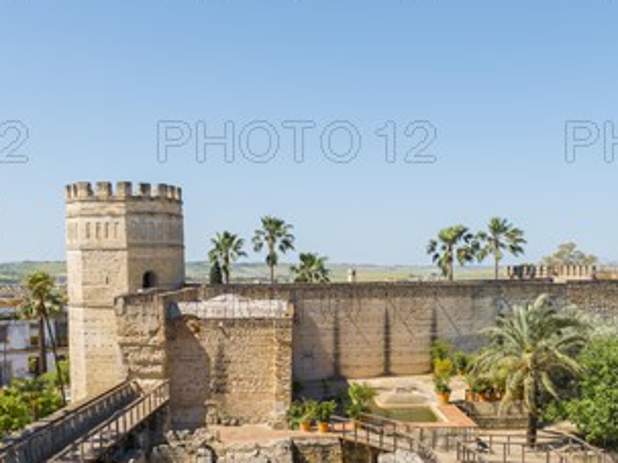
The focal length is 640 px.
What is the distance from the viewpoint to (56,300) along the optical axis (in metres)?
36.5

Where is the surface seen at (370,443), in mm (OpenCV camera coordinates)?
(2177, 7511, 22322)

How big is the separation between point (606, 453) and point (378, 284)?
15837 millimetres

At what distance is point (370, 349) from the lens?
33.4m

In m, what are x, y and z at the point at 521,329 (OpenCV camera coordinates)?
(7.60, 3.51, 22.40)

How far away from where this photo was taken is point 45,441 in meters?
18.6

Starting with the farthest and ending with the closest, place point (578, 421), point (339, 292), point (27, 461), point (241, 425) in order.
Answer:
point (339, 292), point (241, 425), point (578, 421), point (27, 461)

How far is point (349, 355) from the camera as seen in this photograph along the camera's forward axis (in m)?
33.2

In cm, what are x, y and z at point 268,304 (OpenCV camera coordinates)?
(-176, 328, 2859)

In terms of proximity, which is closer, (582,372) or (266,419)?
(582,372)

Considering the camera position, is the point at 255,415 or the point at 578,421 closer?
the point at 578,421

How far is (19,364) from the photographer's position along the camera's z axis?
4473 cm

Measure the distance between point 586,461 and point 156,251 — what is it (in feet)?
65.7

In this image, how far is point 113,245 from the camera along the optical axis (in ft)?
95.9

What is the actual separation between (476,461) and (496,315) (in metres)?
16.9

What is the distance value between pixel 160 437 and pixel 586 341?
16.5m

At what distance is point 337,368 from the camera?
33120mm

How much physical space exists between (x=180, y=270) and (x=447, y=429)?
15581mm

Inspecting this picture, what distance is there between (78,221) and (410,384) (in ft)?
57.8

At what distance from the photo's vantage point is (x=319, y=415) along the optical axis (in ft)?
80.4

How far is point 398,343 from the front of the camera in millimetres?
33739

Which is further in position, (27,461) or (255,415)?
(255,415)

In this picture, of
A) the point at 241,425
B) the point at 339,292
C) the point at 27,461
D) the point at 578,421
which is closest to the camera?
the point at 27,461
